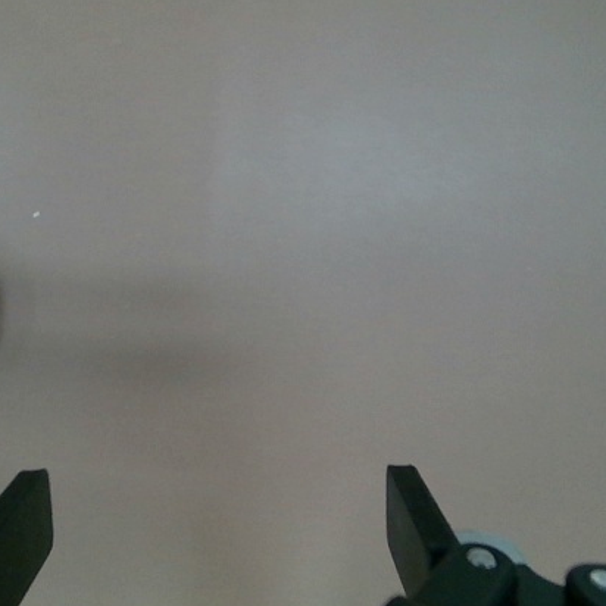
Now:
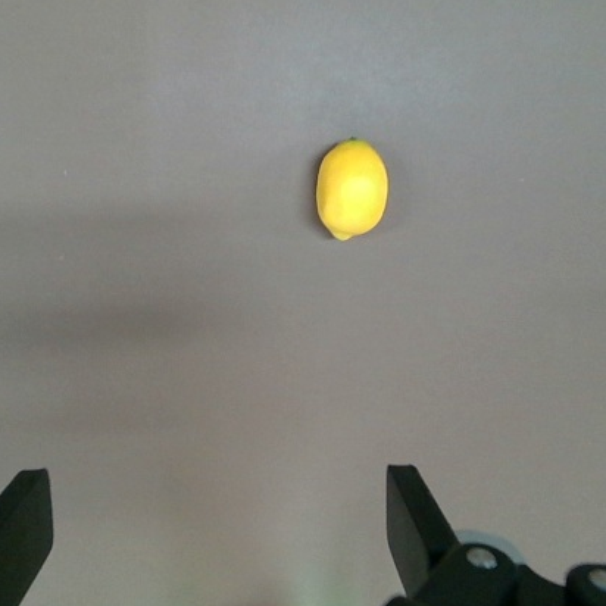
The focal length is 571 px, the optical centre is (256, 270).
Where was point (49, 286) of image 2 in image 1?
[114, 329]
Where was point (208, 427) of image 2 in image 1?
[238, 467]
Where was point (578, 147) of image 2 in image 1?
[578, 243]
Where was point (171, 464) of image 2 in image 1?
[202, 498]
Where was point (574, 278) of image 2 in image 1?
[574, 358]
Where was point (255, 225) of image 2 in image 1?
[294, 291]
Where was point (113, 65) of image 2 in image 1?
[188, 151]
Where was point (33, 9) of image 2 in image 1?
[128, 103]
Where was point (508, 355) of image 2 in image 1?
[513, 423]
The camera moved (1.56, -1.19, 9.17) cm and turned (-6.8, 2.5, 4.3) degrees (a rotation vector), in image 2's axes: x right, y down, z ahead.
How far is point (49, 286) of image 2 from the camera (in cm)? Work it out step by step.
In image 1: (114, 329)
Lens distortion: small
Without the rotation = (114, 329) rotated by (6.8, -2.5, -4.3) degrees = (91, 273)
Disparity in x = 91 - 49 = 42 px
Pixels from centre = 91 - 256 = -165 px
Depth = (focal length × move right - pixels from centre × move ahead) / disparity = (571 × 1.56 - (-165) × 9.17) / 42 = (890.76 - (-1513.05)) / 42 = 2403.81 / 42 = 57.2 cm
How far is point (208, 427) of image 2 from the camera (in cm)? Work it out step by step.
In image 1: (238, 467)
Lens distortion: small
Without the rotation = (238, 467) rotated by (6.8, -2.5, -4.3) degrees = (226, 396)
Disparity in y = 396 - 427 = -31 px
Pixels from centre = 396 - 270 = 126 px
Depth = (focal length × move down - pixels from centre × move ahead) / disparity = (571 × (-1.19) - 126 × 9.17) / (-31) = (-679.49 - 1155.42) / (-31) = -1834.91 / (-31) = 59.2 cm
